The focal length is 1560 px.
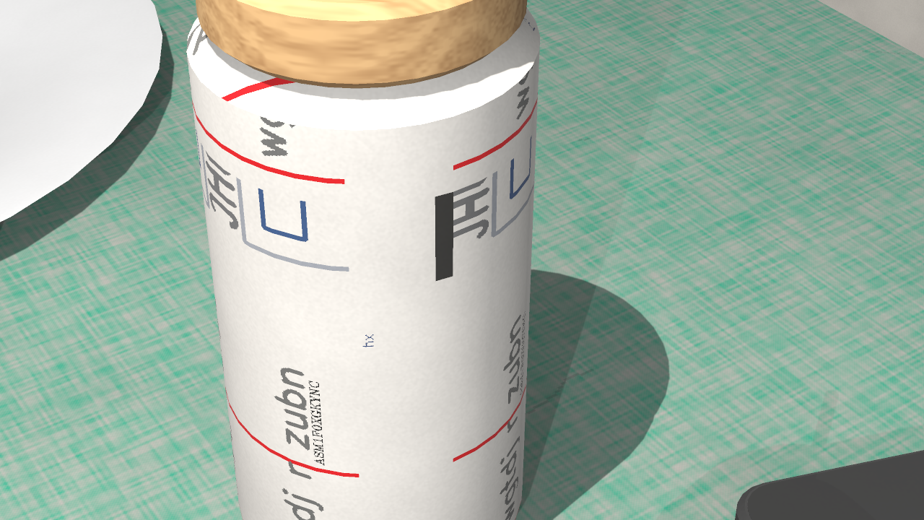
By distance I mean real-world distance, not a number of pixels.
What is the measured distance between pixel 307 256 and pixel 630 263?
0.16 m

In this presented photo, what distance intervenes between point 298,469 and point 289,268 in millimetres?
48

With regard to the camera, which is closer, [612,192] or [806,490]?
[806,490]

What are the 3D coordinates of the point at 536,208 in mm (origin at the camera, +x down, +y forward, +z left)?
(-14, 429, -21)

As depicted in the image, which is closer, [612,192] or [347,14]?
[347,14]

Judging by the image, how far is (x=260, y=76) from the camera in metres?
0.25

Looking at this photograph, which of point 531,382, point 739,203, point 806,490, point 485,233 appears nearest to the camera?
point 485,233

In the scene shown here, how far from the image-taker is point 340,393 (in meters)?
0.28

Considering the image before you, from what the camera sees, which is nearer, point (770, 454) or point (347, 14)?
point (347, 14)

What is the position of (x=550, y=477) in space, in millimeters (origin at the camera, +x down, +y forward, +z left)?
(48, 346, -20)

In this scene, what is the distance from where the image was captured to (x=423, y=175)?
25.4 centimetres

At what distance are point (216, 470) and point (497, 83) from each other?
0.13 meters

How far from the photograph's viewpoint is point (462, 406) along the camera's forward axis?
0.948 ft

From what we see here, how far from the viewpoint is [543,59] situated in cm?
49.4

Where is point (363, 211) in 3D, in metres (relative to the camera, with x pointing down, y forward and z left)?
(-0.008, 0.256, 0.016)

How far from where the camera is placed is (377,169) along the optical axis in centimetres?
25.1

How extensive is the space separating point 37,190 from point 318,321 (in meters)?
0.17

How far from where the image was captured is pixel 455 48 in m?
0.25

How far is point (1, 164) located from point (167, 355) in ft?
0.28

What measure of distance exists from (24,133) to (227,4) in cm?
21.2

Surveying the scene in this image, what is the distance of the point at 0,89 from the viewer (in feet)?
1.54

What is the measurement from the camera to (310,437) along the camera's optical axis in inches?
11.37

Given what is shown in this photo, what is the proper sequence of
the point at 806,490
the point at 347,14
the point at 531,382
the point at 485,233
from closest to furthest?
the point at 347,14
the point at 485,233
the point at 806,490
the point at 531,382
